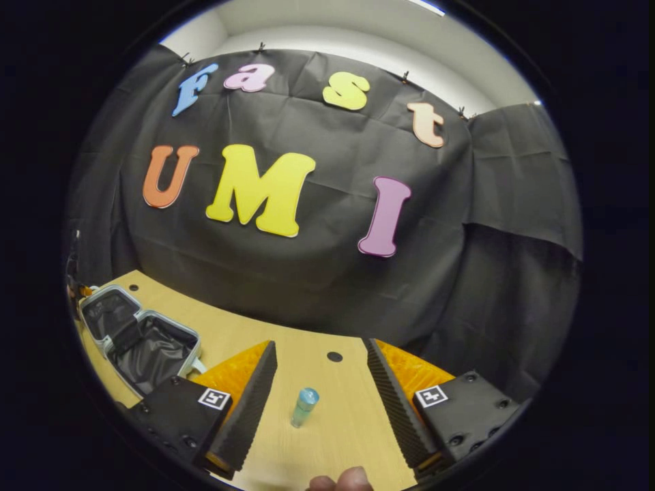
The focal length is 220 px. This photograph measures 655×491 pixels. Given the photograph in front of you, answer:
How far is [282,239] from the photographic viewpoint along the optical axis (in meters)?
0.70

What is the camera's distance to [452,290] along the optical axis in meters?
0.86

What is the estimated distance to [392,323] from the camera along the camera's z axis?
0.84 m

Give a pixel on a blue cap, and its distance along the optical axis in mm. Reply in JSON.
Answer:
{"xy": [306, 403], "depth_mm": 262}

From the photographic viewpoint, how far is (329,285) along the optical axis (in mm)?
756

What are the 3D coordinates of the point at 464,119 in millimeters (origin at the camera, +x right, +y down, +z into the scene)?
(858, -890, 914)

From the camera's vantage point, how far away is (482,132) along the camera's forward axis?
0.82 metres

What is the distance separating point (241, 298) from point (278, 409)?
0.48m

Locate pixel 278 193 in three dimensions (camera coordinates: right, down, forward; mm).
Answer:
(-159, -194, 679)

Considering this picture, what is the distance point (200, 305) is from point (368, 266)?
65.5cm

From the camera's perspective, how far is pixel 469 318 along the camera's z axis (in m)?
0.74

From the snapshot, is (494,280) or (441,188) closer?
(494,280)

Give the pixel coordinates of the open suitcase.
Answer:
(137, 333)

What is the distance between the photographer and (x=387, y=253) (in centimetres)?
75.4

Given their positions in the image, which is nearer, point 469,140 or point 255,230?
point 255,230

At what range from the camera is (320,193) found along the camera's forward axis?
69.2 cm

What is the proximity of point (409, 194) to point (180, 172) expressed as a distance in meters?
0.89

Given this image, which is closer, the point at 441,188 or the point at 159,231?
the point at 159,231

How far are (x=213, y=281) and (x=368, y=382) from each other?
65.6cm
